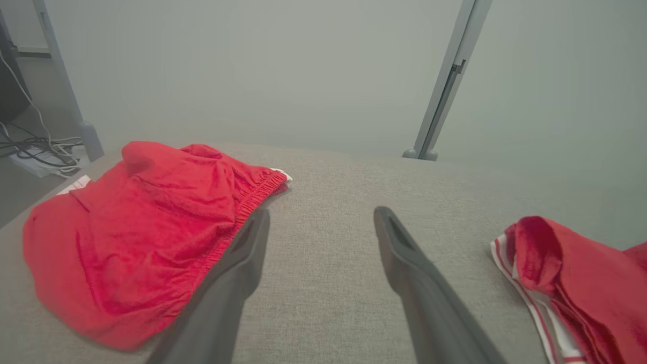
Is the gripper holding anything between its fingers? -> No, nothing.
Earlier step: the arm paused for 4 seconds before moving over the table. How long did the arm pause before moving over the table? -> 4 seconds
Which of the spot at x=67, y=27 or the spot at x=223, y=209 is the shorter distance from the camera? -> spot at x=223, y=209
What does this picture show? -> A gripper's two dark fingers reach over a beige surface with crumpled red fabric on the left and red and white fabric on the right, in front of pale panels.
